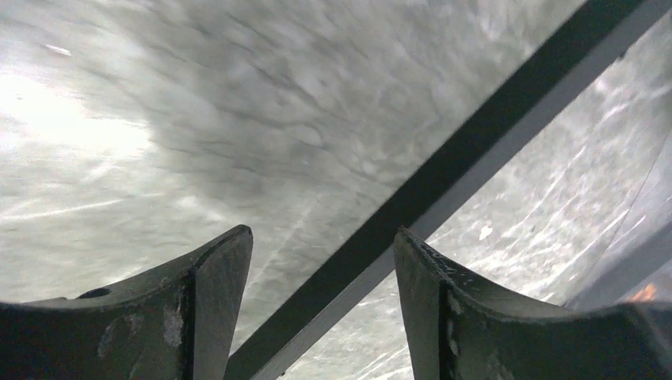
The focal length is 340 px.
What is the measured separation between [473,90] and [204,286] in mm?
158

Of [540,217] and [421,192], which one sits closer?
[421,192]

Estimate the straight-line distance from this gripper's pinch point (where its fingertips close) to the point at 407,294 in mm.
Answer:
46

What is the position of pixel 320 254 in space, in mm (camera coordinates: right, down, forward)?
(-9, 38, 208)

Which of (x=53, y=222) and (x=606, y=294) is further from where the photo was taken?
(x=606, y=294)

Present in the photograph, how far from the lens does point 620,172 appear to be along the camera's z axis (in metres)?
0.273

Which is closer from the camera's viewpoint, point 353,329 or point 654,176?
point 353,329

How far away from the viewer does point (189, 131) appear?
142mm

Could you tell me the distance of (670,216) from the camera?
0.355 metres

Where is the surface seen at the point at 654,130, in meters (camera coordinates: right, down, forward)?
(0.241, -0.047, 0.255)

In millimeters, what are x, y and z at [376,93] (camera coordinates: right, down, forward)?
(20, -46, 161)

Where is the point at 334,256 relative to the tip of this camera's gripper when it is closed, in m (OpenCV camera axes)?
(0.006, 0.023, 0.063)

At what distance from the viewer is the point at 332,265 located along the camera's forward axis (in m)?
0.214

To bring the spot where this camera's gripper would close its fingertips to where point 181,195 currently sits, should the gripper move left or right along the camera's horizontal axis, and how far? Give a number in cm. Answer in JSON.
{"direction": "left", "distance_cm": 6.4}

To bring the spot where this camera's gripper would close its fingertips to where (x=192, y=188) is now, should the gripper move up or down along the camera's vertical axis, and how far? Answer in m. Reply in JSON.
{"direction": "up", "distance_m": 0.019}

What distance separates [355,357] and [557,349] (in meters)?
0.275

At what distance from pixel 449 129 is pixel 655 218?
314mm

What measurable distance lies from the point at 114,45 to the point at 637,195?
0.400 metres

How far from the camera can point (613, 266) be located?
37.8 centimetres

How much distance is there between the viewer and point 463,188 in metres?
0.209

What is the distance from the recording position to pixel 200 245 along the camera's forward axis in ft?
0.572

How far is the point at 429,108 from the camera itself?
0.176 meters

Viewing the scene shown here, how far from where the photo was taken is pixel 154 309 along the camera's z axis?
72mm

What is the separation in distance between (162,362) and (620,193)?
0.360 m

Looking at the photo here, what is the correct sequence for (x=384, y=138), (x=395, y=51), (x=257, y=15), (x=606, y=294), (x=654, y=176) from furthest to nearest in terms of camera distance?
(x=606, y=294), (x=654, y=176), (x=384, y=138), (x=395, y=51), (x=257, y=15)

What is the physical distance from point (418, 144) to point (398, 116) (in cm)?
2.3

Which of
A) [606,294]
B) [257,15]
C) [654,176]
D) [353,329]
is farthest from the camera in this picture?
[606,294]
